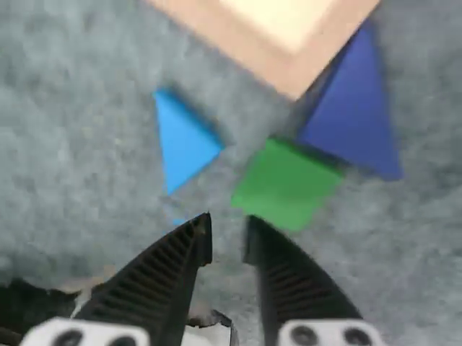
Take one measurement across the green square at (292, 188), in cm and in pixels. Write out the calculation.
Real span: about 3.7 cm
Opposite edges: (248, 165), (322, 203)
Span in the image = sqrt((322 - 248)^2 + (203 - 165)^2) = 83 px
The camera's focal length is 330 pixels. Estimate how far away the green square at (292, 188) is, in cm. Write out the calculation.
Distance from the camera = focal length * real span / span in the image = 330 * 3.7 / 83 = 14.7 cm
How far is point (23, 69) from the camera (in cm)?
12.9
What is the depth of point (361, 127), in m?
0.13
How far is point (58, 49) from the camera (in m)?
0.12
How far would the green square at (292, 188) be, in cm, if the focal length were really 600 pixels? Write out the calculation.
Distance from the camera = focal length * real span / span in the image = 600 * 3.7 / 83 = 26.7 cm
